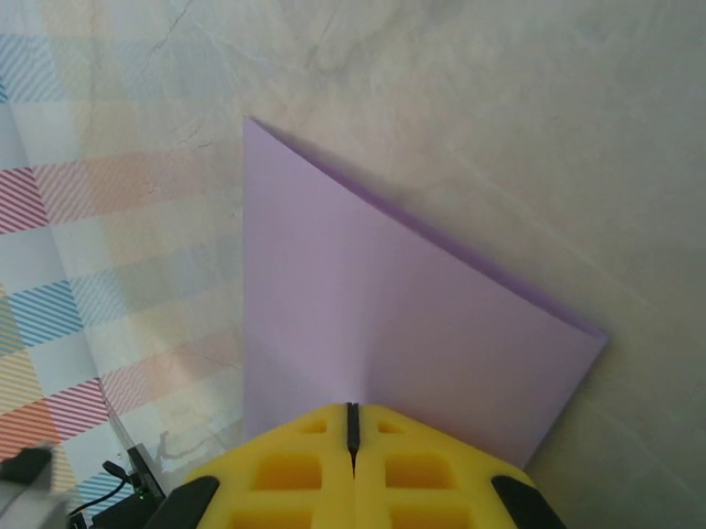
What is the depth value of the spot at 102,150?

About 24.5cm

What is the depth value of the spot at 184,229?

About 17.4cm

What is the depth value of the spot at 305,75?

About 9.1cm

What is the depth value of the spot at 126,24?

About 16.0cm

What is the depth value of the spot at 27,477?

About 10.7cm

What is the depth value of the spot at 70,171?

About 34.6cm

